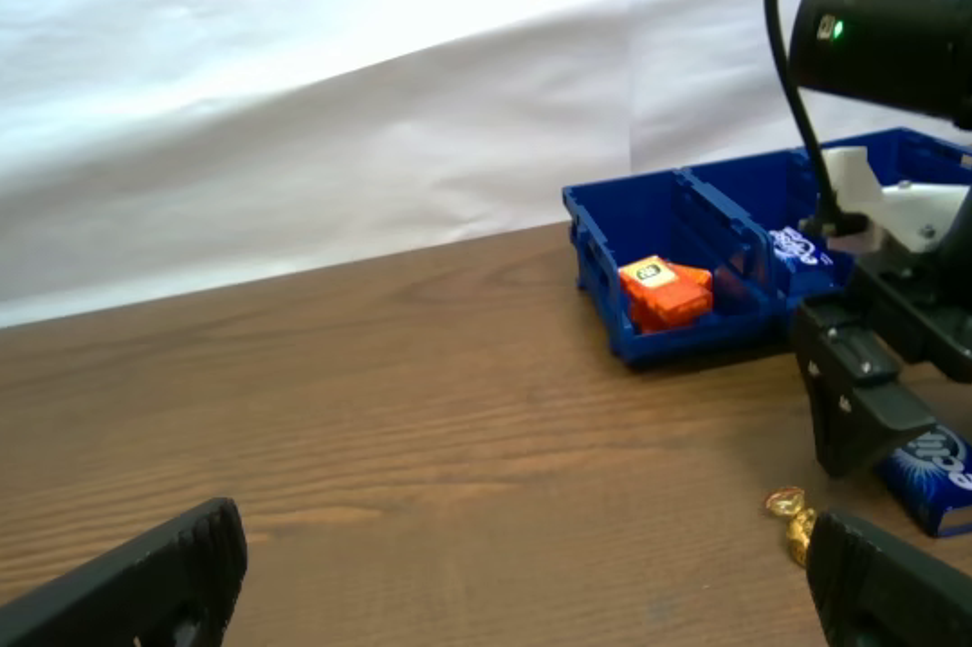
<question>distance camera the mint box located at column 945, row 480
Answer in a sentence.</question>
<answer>The depth of the mint box is 10.4 in.</answer>
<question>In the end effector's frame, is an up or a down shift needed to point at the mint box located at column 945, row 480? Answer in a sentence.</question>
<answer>To aim directly at the mint box located at column 945, row 480, the end effector must shift, in its own frame, down.</answer>
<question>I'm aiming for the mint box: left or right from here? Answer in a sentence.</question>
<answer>To line up with the mint box, the gripper must shift right.</answer>
